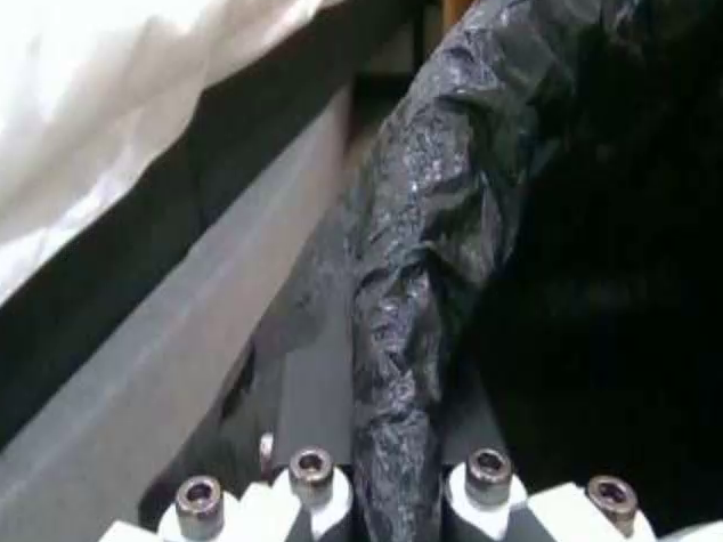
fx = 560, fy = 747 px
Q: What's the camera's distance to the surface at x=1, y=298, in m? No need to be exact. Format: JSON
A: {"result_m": 0.30}
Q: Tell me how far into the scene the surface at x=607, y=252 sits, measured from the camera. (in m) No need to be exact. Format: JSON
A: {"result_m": 0.18}
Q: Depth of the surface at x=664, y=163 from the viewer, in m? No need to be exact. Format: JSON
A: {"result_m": 0.17}
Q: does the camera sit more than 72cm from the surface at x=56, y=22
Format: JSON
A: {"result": false}
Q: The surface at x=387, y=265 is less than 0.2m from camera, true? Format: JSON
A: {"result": true}
